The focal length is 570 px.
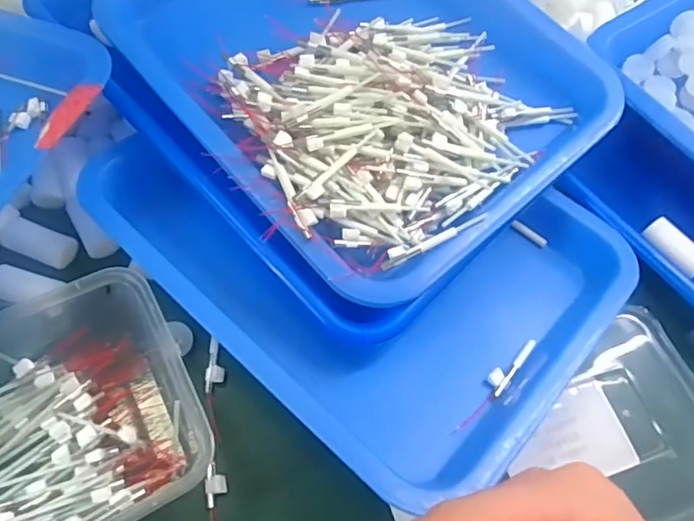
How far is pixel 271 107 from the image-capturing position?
1.044 ft

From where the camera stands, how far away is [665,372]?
343 millimetres

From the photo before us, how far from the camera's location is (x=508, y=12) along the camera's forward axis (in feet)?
1.230

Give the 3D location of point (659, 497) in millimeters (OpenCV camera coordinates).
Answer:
(163, 124, 308)

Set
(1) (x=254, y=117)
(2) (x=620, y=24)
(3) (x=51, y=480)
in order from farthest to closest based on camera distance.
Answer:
(2) (x=620, y=24)
(1) (x=254, y=117)
(3) (x=51, y=480)

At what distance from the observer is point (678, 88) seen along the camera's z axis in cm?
40.5

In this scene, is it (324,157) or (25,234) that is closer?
(324,157)

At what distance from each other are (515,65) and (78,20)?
28.6 cm

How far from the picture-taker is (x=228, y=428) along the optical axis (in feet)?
1.052

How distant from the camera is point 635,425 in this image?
0.325m

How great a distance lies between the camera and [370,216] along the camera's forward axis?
0.309m

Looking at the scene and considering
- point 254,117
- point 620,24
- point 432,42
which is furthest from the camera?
point 620,24

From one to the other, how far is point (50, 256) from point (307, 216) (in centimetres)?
17.0

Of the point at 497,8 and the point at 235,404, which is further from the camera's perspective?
the point at 497,8

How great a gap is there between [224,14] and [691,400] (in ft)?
1.232

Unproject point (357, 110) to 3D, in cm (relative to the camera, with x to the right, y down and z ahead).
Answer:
(0.6, -8.6, 32.2)

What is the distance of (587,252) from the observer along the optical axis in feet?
1.181

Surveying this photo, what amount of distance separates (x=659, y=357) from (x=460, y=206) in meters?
0.152

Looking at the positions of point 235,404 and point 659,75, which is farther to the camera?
point 659,75

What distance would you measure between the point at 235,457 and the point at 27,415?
110mm

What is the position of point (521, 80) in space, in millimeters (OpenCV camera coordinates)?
(118, -123, 385)

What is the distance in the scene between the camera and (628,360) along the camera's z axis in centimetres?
34.4

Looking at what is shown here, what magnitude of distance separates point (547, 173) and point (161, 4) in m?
0.267
